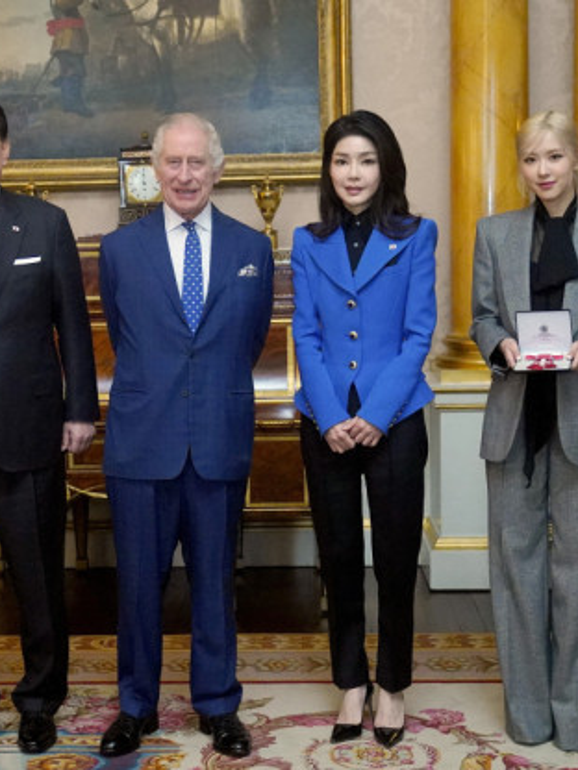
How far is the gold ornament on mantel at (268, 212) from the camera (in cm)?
560.5
